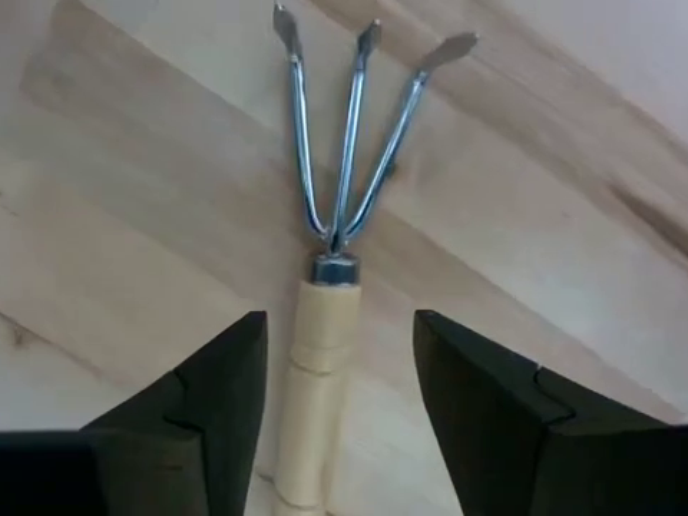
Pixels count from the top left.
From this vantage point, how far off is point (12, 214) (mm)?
123
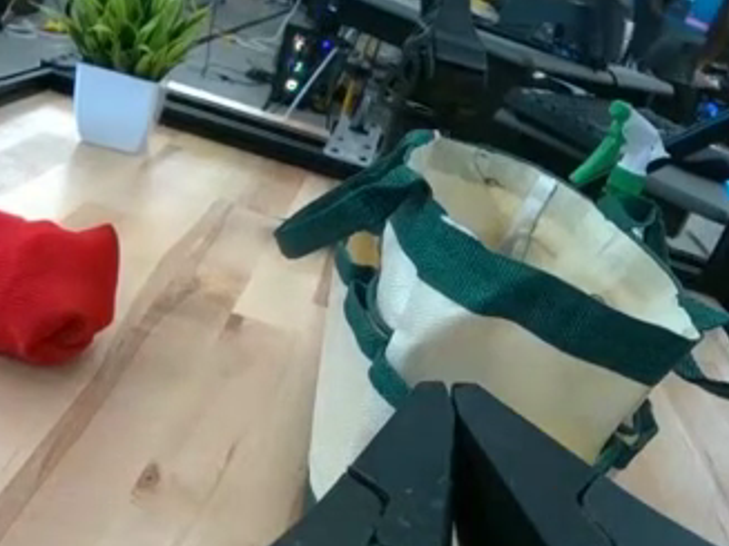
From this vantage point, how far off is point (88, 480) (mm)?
243
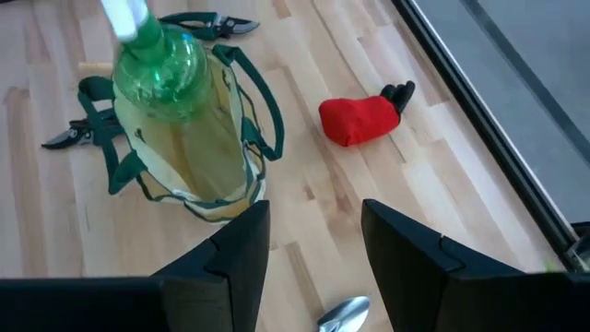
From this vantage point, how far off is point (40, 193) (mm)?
411
